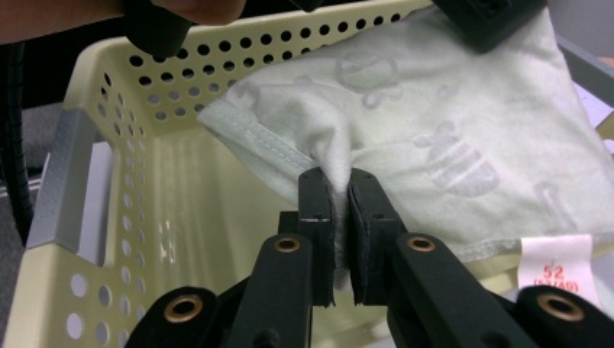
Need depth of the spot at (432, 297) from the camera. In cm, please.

5.1 centimeters

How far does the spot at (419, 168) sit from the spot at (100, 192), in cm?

23.0 centimeters

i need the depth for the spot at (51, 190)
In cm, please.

12.9 centimeters

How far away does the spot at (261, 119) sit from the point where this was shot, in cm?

11.8 centimeters

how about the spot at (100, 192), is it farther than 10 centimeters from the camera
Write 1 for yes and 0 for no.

1

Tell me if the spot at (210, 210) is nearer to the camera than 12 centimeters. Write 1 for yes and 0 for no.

0

